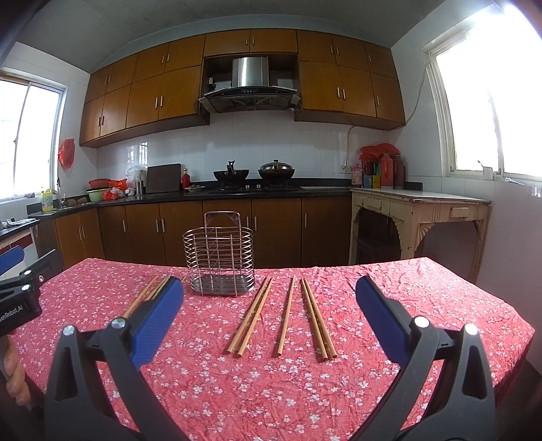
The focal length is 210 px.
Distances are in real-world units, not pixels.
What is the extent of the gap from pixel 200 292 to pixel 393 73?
8.332 feet

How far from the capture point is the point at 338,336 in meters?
0.288

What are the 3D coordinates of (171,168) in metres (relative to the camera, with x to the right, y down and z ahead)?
(-1.032, -0.556, 1.966)

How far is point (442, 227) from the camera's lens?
1282 mm

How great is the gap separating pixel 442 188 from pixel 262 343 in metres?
1.816

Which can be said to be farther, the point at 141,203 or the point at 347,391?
the point at 141,203

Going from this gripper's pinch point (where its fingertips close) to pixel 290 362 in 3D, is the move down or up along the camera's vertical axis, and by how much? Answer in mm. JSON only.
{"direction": "down", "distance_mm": 158}

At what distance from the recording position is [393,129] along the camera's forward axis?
1876mm

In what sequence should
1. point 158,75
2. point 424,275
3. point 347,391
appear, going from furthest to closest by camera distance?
point 158,75, point 424,275, point 347,391

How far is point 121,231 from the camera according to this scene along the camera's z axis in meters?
1.548

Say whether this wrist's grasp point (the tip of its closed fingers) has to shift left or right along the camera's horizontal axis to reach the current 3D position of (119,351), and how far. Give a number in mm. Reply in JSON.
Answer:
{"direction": "left", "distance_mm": 54}

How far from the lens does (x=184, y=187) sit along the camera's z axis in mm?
1962

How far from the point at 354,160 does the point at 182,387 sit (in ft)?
7.553

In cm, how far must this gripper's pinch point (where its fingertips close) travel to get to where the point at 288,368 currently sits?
19.0

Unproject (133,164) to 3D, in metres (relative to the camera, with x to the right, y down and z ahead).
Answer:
(-1.587, -0.660, 1.986)

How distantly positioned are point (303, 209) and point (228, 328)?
52.09 inches

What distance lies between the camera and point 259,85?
147.7 centimetres

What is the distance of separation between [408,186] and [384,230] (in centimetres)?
59.7

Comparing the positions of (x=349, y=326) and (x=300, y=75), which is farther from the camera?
(x=300, y=75)

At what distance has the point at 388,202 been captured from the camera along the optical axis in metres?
0.973

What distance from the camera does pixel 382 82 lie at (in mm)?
1543

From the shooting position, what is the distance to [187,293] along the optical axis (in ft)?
1.383

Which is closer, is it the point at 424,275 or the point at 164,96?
the point at 424,275

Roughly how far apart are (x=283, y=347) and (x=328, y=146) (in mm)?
2092

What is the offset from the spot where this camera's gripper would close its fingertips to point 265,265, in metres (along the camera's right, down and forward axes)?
(-0.038, 0.317, 1.528)

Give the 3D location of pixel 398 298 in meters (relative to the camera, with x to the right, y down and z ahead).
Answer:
(0.282, 0.169, 0.374)

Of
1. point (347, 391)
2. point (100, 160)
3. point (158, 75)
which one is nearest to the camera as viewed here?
point (347, 391)
